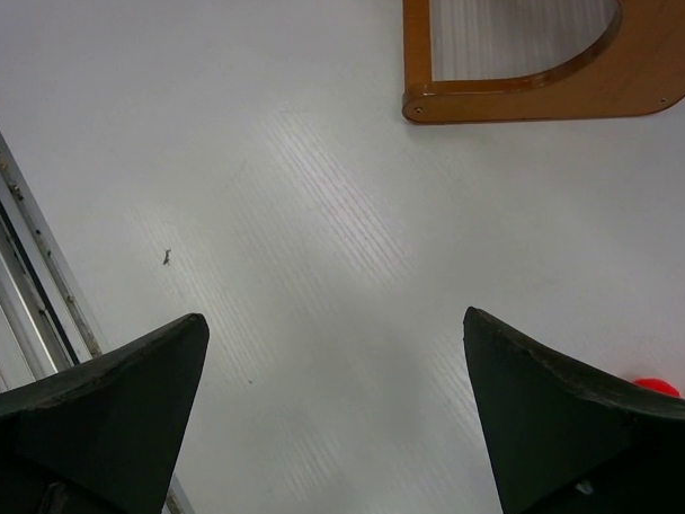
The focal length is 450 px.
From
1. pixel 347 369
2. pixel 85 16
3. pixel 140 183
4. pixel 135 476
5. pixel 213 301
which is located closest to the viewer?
pixel 135 476

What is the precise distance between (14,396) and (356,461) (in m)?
0.247

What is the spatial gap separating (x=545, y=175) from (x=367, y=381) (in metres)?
0.195

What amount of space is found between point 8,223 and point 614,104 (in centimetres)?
47.2

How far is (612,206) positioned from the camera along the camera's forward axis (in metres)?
0.309

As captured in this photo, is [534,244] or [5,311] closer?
[534,244]

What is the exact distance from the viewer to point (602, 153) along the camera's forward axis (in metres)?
0.318

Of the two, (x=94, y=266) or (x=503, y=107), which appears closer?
(x=503, y=107)

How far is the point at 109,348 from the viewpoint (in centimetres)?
33.0

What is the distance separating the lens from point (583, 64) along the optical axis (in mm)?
267

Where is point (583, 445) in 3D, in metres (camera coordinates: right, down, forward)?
(0.040, 0.031, 0.072)

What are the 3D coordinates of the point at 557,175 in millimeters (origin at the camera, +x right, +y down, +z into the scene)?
(155, -59, 319)

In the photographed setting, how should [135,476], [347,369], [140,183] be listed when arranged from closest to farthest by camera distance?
[135,476]
[347,369]
[140,183]

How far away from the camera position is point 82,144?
1.216ft

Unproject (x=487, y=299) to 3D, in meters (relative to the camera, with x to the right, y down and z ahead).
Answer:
(0.100, 0.029, 0.305)

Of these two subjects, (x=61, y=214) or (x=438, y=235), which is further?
(x=61, y=214)

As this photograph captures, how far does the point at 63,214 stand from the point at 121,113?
3.76 inches

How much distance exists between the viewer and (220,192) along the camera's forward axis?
1.136 feet

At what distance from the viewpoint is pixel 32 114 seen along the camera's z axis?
383 mm

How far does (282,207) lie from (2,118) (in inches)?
10.44

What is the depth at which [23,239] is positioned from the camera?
0.360 metres

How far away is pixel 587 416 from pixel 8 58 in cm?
51.3

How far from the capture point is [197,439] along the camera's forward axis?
1.008 feet
